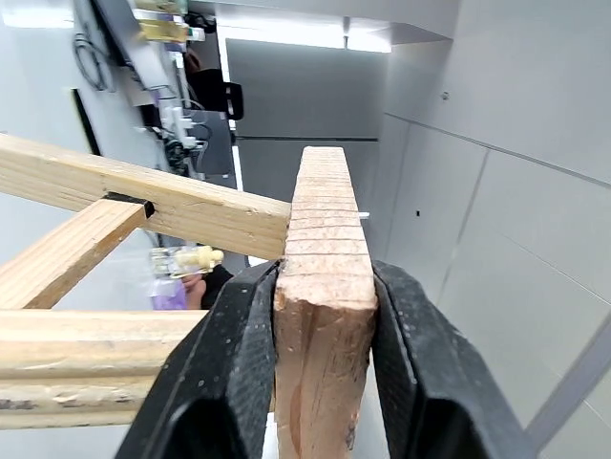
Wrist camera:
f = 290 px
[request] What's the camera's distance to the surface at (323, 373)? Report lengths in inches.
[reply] 3.4 in
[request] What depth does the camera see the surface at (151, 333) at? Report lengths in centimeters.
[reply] 9.0 cm
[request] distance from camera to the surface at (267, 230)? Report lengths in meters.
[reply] 0.150 m
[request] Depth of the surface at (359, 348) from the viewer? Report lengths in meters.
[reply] 0.080 m
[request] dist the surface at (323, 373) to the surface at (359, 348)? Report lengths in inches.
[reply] 0.6 in
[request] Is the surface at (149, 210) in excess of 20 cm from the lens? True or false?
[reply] false
